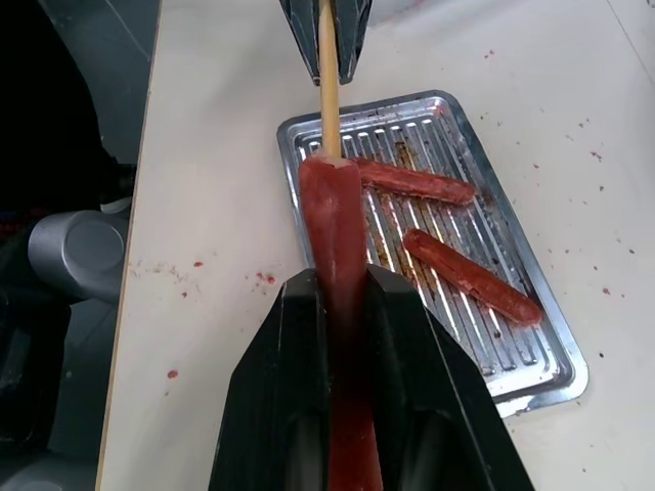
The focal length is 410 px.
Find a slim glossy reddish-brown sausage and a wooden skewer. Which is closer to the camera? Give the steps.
Slim glossy reddish-brown sausage: pixel (469, 276), depth ~ 23.6 cm
Wooden skewer: pixel (329, 101), depth ~ 11.7 cm
Depths: 11.7 < 23.6
Answer: wooden skewer
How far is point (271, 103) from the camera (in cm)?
31.4
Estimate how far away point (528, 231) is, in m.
0.264
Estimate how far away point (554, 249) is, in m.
0.258
